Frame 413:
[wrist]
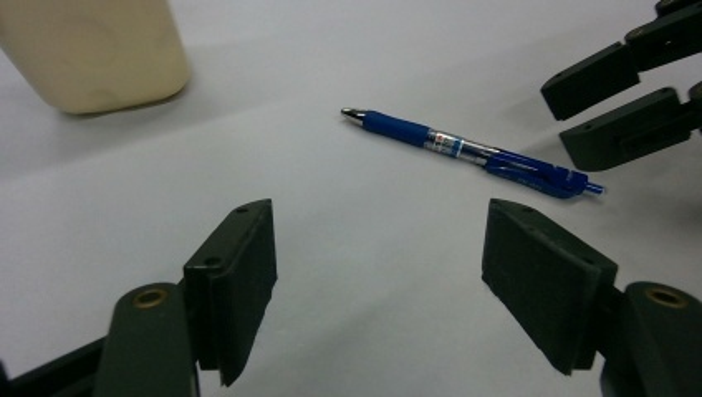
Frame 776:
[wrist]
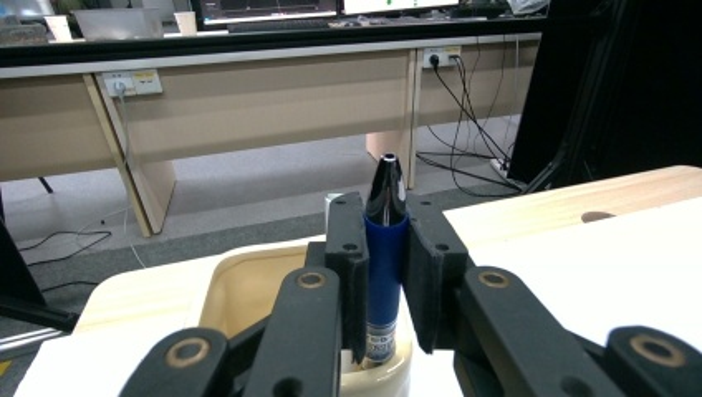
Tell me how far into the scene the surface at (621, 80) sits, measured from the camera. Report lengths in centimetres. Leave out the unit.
114.2

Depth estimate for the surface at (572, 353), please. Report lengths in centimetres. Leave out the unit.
5.2

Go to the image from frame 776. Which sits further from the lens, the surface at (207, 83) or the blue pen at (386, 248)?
surface at (207, 83)

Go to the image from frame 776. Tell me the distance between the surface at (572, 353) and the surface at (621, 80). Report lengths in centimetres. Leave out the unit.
143.3

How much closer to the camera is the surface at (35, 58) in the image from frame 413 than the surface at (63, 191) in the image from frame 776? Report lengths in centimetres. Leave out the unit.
178.7

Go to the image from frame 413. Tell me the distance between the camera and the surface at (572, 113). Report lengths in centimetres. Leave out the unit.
19.9

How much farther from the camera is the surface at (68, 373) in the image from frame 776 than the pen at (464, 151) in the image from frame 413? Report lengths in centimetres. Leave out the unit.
4.4

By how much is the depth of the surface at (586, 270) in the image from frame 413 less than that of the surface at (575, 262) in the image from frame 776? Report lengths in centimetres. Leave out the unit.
26.2

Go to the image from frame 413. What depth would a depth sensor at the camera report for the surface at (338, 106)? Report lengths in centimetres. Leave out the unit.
24.0

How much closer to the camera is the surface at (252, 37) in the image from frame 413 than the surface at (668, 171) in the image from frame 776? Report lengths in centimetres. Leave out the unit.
22.2

